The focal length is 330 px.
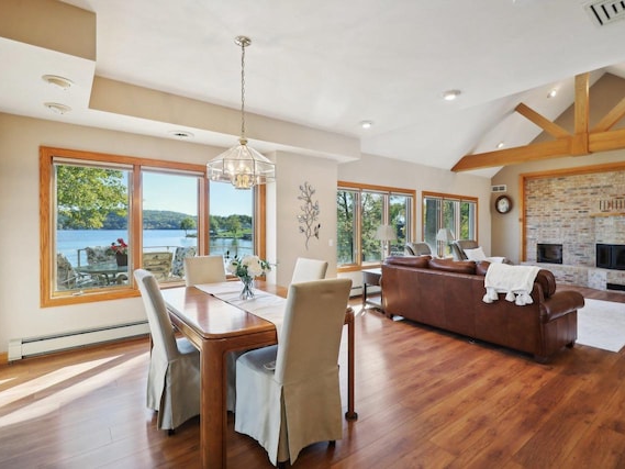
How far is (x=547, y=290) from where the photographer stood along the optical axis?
3.28 metres

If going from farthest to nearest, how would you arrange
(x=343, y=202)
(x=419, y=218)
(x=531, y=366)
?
(x=419, y=218) > (x=343, y=202) > (x=531, y=366)

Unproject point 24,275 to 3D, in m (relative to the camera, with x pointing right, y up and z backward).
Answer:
(-2.92, -0.41, -3.37)

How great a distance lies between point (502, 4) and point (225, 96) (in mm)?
2650

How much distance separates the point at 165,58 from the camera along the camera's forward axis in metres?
2.87

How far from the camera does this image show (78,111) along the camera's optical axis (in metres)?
3.23

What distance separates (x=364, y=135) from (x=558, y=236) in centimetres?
631

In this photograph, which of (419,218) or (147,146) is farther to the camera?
(419,218)

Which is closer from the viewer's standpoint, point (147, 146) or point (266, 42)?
point (266, 42)

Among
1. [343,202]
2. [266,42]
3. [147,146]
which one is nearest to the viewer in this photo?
[266,42]

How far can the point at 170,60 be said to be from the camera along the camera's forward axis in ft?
9.54

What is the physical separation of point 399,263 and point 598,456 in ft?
9.54

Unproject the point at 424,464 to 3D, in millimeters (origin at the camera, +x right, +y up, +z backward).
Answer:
(640, -1311, -1914)

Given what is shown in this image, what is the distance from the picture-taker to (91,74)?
8.21 ft

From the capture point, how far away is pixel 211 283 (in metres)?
3.45

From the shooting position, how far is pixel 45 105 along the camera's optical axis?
10.1ft

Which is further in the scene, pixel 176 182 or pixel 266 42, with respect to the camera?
pixel 176 182

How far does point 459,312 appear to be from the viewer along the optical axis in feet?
12.8

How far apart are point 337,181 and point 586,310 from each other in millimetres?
4470

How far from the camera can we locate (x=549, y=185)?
27.9 feet

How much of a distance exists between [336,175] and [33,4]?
13.8ft

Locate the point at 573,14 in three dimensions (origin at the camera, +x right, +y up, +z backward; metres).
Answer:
(1.76, 1.48, -2.26)

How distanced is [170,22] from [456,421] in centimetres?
345
